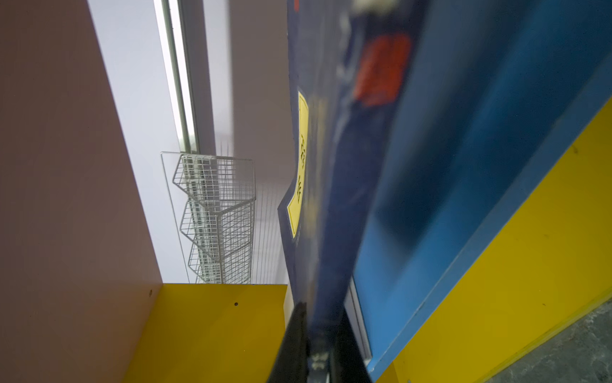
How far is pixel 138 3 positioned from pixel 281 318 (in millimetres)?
478

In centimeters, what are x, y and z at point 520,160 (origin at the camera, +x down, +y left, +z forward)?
(-1.1, -7.9, 8.5)

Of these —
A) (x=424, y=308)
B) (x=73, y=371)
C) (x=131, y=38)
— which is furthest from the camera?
(x=131, y=38)

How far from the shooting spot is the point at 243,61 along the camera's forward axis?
0.387m

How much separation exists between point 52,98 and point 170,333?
32.7 cm

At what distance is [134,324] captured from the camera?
34.8 centimetres

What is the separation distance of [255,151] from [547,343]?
0.465 meters

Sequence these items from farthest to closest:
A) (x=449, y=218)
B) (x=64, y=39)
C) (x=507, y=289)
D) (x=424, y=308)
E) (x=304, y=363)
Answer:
1. (x=507, y=289)
2. (x=64, y=39)
3. (x=424, y=308)
4. (x=449, y=218)
5. (x=304, y=363)

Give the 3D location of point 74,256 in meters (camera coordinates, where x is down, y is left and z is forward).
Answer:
(0.053, 0.203, 0.225)

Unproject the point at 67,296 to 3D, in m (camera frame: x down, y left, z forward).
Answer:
(0.084, 0.205, 0.223)

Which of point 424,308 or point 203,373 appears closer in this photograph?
point 424,308

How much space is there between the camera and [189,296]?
423 millimetres

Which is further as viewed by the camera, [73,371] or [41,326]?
[73,371]

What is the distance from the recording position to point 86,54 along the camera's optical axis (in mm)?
209

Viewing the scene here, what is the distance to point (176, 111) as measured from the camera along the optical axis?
1.288 feet

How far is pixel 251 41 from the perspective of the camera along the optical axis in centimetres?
36.9

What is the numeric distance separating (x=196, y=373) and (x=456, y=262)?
0.378 meters

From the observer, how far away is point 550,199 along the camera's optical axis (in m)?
0.183

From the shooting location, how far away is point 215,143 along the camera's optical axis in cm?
47.6

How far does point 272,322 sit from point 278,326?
1.1 cm

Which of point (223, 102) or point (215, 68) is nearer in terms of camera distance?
point (215, 68)

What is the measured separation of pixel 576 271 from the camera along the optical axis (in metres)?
0.168

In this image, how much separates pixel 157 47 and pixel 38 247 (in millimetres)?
283
